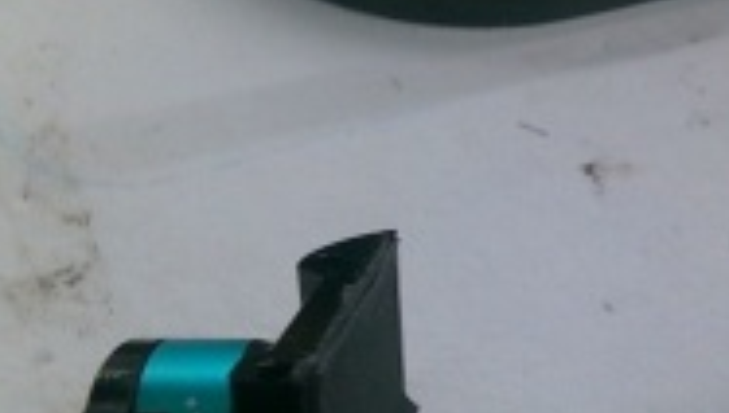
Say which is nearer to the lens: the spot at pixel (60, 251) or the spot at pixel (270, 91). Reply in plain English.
That's the spot at pixel (60, 251).
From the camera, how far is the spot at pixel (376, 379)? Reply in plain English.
Close to 95 mm.
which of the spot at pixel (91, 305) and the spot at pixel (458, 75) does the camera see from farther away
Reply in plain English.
The more distant is the spot at pixel (458, 75).
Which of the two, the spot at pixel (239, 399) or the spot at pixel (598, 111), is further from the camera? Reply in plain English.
Farther: the spot at pixel (598, 111)
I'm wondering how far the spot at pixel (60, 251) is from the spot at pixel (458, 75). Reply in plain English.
Just about 107 mm.
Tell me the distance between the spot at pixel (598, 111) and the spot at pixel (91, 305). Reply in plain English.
Around 131 mm, point to point.
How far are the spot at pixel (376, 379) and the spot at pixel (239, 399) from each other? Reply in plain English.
I get 21 mm.
